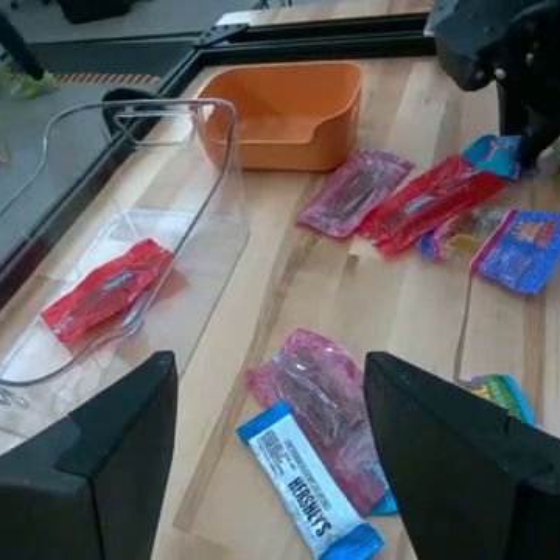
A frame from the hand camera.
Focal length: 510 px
Operator: Can you tell if your hand is to the right of the pink packet located at (324,391)? True or false?
Robot: False.
Operator: Is the blue-and-white bar located at (308,473) positioned right of where the gripper is? True or false?
Robot: True.
